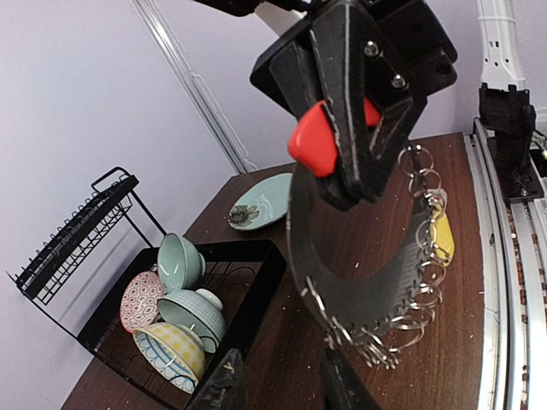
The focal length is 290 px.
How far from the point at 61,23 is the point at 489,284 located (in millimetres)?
1007

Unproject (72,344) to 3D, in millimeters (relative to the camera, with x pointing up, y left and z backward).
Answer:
(-292, 467, -477)

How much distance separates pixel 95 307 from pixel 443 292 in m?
0.681

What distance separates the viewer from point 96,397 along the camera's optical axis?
1.320 ft

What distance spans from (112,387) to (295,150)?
577mm

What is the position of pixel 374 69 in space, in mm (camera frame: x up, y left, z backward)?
(63, -40, -110)

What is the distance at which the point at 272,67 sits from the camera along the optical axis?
0.125m

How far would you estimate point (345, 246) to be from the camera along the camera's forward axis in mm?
452

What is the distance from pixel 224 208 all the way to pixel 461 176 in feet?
1.898

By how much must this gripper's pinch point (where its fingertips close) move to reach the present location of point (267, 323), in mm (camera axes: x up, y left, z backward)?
(-108, 21, -304)

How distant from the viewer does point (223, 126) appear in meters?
0.886

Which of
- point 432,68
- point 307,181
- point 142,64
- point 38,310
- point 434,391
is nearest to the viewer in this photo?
point 307,181

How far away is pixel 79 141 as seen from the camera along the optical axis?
54.4cm

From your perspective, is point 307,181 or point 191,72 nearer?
point 307,181

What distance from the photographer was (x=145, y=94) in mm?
693

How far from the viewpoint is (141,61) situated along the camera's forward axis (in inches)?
26.68

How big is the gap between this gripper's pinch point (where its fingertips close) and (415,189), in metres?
0.124

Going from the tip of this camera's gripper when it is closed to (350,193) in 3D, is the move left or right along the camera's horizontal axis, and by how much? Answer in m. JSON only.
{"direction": "right", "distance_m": 0.021}

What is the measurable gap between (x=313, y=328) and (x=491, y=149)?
0.447 metres

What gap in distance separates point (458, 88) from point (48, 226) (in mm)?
932

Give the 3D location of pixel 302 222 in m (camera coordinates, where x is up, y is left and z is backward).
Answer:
(-0.003, -0.006, -0.079)

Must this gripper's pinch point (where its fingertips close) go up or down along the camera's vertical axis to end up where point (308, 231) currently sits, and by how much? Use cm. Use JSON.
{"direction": "up", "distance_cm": 4.7}

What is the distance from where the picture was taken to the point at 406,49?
11.3 centimetres

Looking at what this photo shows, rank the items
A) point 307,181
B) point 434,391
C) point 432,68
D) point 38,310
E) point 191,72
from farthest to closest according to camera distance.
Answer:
point 191,72 → point 38,310 → point 434,391 → point 432,68 → point 307,181

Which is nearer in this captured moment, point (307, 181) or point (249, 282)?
point (307, 181)

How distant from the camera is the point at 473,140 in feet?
1.668

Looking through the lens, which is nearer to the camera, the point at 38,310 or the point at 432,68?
the point at 432,68
